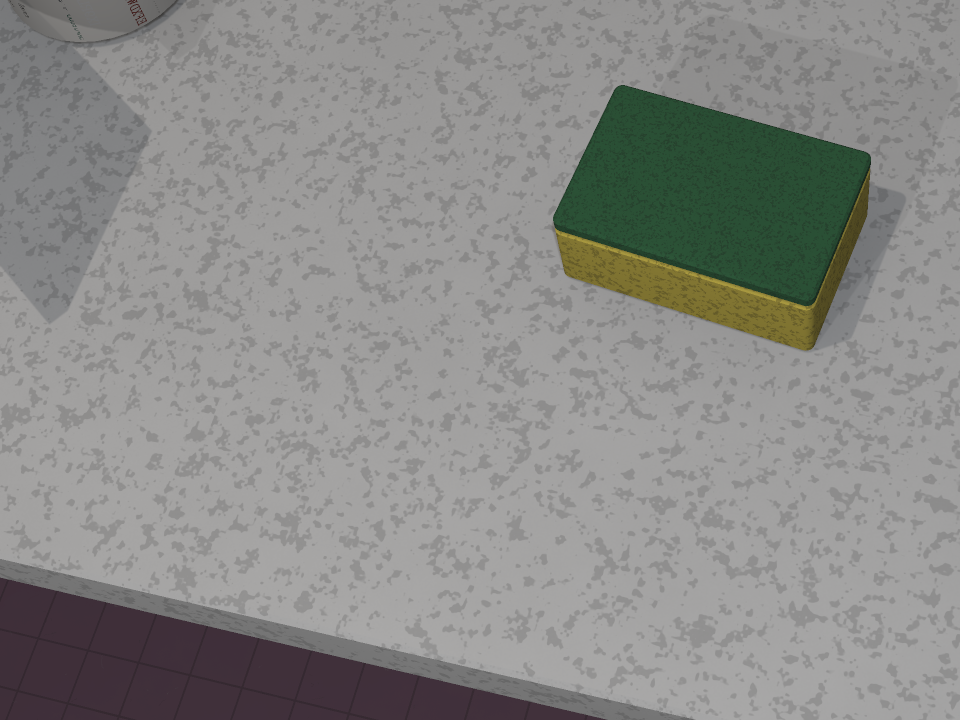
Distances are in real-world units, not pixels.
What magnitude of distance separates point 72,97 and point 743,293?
30.1cm

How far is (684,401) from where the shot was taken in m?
0.664

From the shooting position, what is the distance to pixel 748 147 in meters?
0.661

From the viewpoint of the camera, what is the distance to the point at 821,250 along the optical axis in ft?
2.092

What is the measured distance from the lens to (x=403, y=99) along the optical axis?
0.743m

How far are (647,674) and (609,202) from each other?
0.166 metres

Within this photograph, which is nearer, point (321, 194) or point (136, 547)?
point (136, 547)

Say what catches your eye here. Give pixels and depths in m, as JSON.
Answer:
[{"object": "sponge", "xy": [714, 215], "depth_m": 0.650}]

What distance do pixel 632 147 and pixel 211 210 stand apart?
174 mm

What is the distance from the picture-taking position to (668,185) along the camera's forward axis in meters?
0.659

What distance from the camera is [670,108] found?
2.210ft

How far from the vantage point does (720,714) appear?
610 mm

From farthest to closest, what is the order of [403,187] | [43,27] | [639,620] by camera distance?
1. [43,27]
2. [403,187]
3. [639,620]

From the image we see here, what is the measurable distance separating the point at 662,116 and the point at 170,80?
217mm

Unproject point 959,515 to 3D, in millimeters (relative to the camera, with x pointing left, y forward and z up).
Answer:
(-163, 629, -53)

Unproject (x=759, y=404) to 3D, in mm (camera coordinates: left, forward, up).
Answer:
(-99, 659, -16)

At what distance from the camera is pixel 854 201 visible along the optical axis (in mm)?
646

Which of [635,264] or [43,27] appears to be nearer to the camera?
[635,264]
